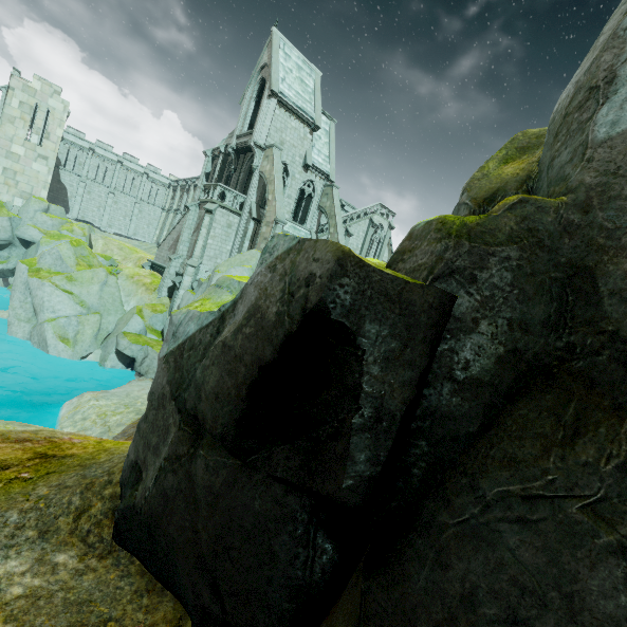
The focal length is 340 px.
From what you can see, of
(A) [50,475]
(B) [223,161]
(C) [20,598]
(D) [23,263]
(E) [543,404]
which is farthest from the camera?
(B) [223,161]

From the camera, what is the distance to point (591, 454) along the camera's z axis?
2.27m

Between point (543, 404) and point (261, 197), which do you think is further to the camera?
point (261, 197)

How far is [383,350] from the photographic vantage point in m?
2.90

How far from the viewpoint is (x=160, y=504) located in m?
4.31

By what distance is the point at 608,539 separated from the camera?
2.06 meters

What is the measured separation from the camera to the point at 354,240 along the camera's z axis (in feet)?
125

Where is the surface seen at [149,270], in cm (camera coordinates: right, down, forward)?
(-1537, -406, 3234)

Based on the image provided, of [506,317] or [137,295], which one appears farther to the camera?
[137,295]

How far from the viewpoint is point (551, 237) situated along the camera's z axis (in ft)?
9.52

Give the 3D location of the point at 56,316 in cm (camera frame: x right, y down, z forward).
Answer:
(-1705, 22, 2293)

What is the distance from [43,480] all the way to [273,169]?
25.2 meters

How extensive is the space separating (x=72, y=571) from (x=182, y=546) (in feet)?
5.99

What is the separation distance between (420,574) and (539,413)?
173 centimetres

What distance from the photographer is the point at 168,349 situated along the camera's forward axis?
5.32 metres

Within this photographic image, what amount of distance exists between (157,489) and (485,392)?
4.16 m

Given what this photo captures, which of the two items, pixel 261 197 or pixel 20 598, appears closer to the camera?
pixel 20 598

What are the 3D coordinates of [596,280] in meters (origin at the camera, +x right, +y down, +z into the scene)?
(2.27, -0.26, 2.66)

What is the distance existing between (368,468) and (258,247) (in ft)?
79.8

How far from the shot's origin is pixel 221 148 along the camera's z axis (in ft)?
108

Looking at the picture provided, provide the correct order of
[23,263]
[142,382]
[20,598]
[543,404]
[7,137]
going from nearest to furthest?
[543,404] → [20,598] → [142,382] → [23,263] → [7,137]

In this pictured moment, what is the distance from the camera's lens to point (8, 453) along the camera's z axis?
6.42 meters

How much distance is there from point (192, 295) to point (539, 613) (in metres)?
24.7
